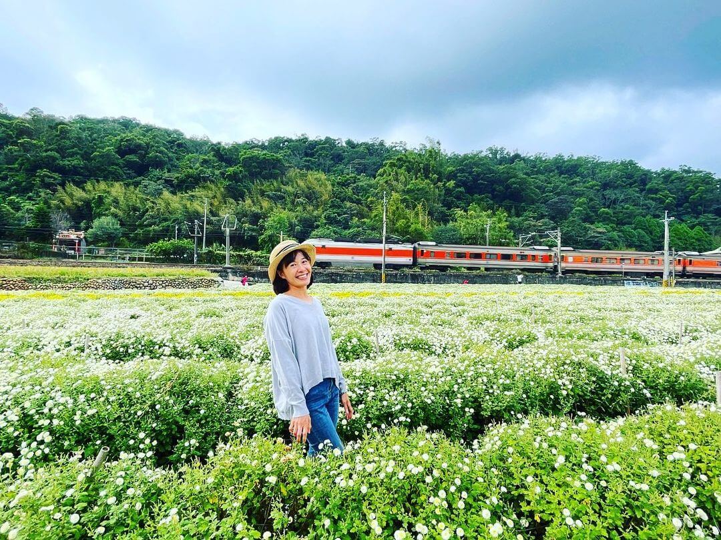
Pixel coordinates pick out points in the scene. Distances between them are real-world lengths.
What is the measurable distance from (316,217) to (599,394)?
5085 cm

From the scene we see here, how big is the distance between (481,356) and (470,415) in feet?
3.74

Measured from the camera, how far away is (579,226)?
57.5 metres

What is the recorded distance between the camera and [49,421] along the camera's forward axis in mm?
2920

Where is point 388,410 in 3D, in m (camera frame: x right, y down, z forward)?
(0.30, 1.52, 3.61)

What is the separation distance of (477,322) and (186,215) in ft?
161

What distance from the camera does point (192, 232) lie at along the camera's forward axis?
46219mm

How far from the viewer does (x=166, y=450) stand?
335 cm

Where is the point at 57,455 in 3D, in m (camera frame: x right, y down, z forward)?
(-2.57, 1.58, 2.83)

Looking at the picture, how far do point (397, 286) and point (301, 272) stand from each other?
68.9 feet

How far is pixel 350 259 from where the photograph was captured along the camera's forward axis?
30.6m

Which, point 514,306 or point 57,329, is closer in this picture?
point 57,329

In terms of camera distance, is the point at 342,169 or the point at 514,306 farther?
the point at 342,169

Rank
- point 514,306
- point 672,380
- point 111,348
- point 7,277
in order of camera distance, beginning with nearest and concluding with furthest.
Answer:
1. point 672,380
2. point 111,348
3. point 514,306
4. point 7,277

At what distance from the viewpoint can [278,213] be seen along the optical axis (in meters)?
51.4

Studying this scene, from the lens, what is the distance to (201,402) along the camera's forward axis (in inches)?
143

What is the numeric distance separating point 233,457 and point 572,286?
92.6 ft

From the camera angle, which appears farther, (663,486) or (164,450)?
(164,450)

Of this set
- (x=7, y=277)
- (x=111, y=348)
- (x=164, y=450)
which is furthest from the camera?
(x=7, y=277)

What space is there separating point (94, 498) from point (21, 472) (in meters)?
0.52

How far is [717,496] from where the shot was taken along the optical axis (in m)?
1.85

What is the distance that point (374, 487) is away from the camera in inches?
79.7

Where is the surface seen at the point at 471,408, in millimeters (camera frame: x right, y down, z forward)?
(1295, 1610, 3873)
